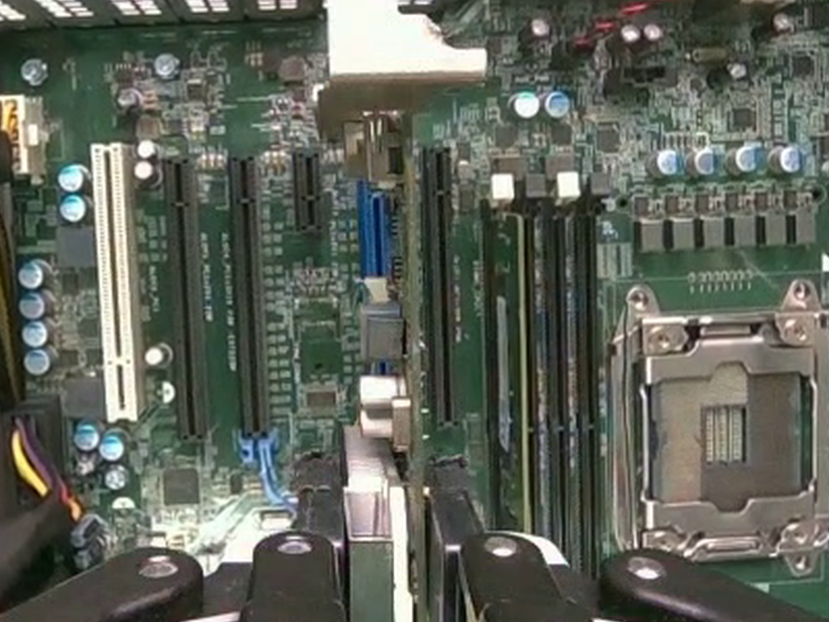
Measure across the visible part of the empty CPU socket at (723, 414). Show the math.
True size: about 8.4 cm
Endpoints: (721, 311), (726, 558)
Size in the image = sqrt((726 - 721)^2 + (558 - 311)^2) = 247 px
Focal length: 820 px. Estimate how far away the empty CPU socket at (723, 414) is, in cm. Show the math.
Distance from the camera = focal length * true size / size in the image = 820 * 8.4 / 247 = 27.9 cm
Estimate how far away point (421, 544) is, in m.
0.133
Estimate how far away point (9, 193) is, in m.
0.257
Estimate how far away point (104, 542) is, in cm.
26.6
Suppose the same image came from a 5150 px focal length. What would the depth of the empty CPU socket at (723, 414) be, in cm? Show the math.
Distance from the camera = focal length * true size / size in the image = 5150 * 8.4 / 247 = 175.1 cm
